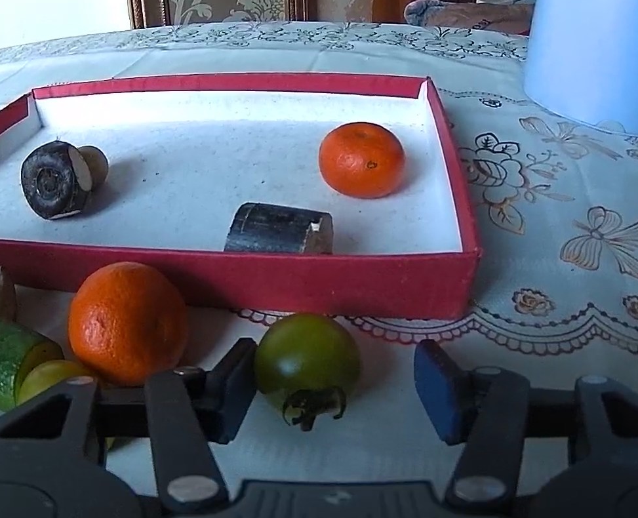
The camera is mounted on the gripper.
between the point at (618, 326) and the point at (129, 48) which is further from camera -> the point at (129, 48)
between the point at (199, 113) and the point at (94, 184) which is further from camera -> the point at (199, 113)
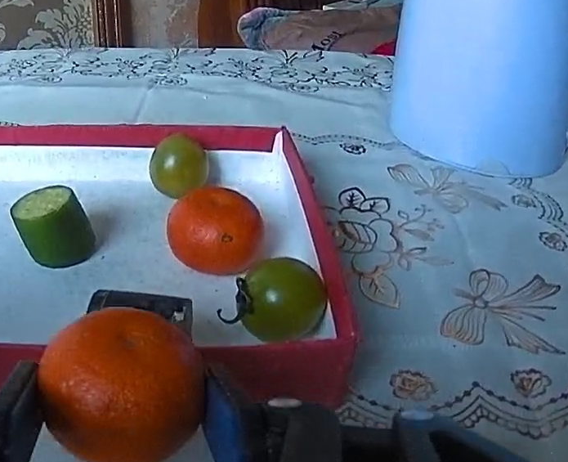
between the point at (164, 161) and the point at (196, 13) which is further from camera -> the point at (196, 13)
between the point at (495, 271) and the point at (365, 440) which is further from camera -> the point at (495, 271)
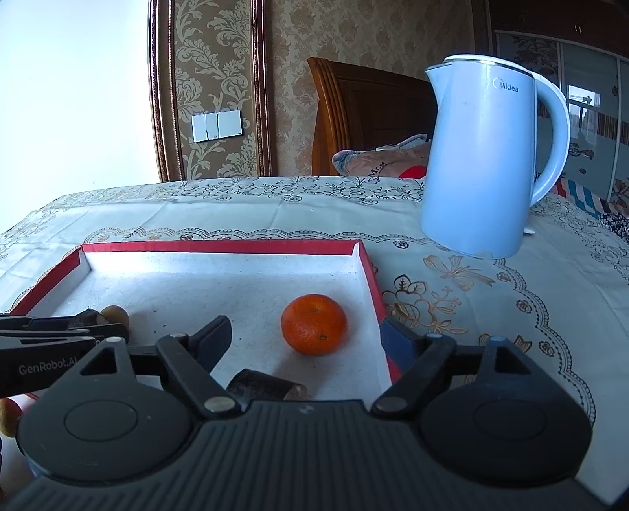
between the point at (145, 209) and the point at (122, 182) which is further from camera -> the point at (122, 182)
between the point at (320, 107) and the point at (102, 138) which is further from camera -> the point at (320, 107)
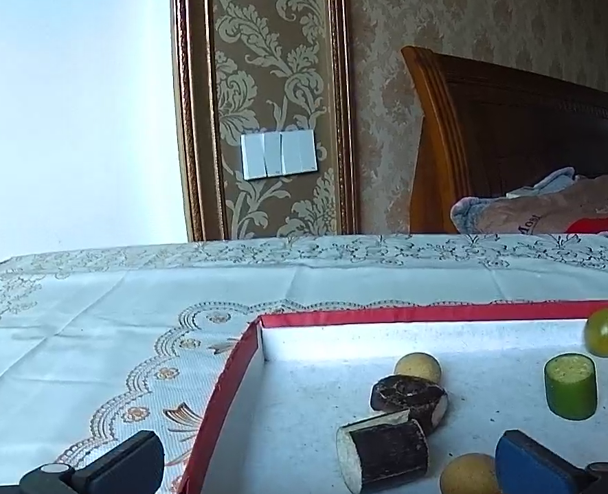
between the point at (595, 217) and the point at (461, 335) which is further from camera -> the point at (595, 217)
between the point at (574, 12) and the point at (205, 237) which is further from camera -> the point at (574, 12)
